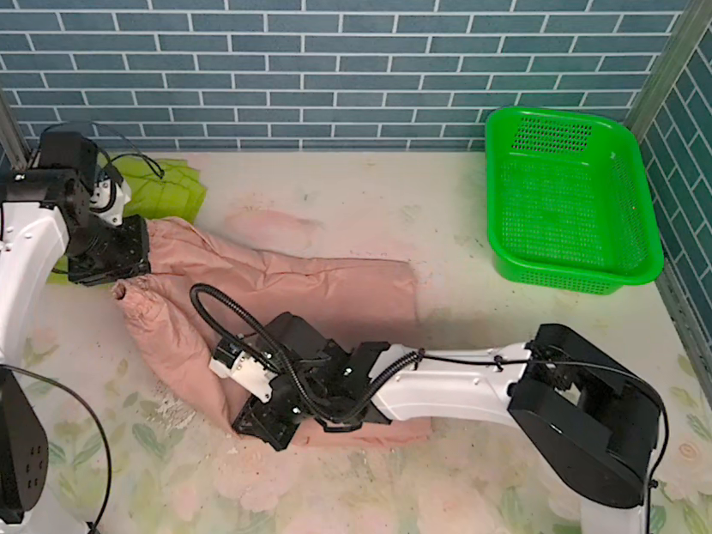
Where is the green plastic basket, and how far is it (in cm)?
(570, 196), 118.2 cm
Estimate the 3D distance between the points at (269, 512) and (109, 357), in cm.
33.4
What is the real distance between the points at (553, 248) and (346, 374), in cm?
58.4
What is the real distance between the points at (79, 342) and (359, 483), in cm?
47.1
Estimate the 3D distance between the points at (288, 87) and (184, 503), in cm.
71.3
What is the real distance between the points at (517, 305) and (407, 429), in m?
0.309
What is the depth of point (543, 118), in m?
1.200
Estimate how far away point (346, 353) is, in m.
0.732
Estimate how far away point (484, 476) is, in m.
0.854
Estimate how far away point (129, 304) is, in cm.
76.2
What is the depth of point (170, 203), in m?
1.104
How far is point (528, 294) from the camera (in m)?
1.039
